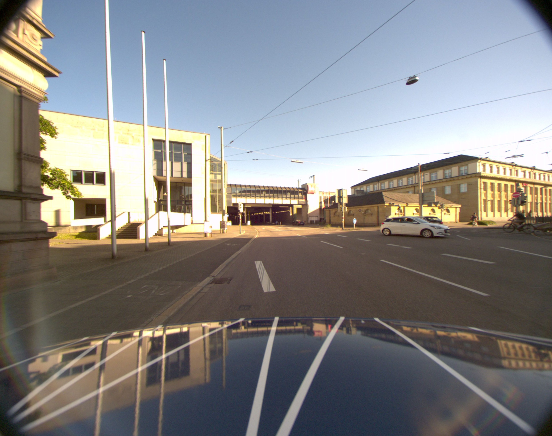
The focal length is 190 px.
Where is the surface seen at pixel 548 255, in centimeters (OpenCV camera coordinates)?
(991, 129, 708)

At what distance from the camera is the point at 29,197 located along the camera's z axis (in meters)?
4.28

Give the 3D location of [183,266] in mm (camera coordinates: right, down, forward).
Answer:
(-3259, 1601, 6715)

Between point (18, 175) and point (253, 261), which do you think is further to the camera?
point (253, 261)

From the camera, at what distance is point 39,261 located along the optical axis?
4412 mm

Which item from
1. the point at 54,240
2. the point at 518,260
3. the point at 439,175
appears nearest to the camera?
the point at 54,240

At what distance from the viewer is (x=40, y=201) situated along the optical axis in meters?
4.52

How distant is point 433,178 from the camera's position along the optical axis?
48.4 m

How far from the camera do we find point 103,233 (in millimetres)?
14084

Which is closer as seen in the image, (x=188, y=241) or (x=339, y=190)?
(x=188, y=241)

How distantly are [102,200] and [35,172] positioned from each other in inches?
803

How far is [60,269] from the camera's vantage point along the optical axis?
20.7 feet

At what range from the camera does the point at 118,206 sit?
19321 millimetres

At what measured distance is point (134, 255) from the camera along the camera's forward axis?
8807 mm

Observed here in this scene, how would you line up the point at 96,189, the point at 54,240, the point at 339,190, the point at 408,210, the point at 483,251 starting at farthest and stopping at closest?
the point at 408,210 → the point at 339,190 → the point at 96,189 → the point at 483,251 → the point at 54,240

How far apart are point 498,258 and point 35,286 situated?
13.4 meters

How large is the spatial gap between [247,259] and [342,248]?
16.9 feet

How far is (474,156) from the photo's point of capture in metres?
47.1

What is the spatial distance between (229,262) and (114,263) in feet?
13.8

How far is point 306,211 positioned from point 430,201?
29060 millimetres

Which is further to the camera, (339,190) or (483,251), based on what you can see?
(339,190)

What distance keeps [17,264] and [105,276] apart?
1732 millimetres

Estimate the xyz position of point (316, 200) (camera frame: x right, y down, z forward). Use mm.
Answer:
(11042, -5672, 54451)
